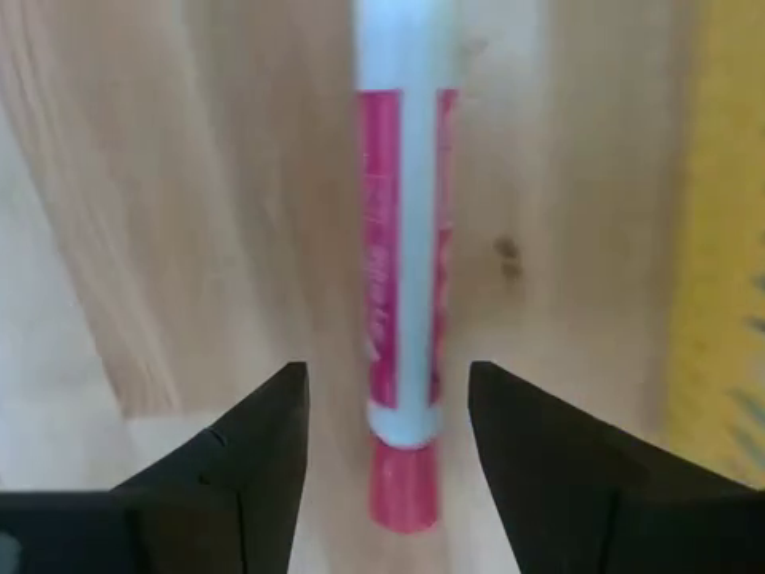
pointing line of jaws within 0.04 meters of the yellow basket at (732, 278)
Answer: no
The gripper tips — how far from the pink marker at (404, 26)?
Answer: 6.7 centimeters from the fingertips.
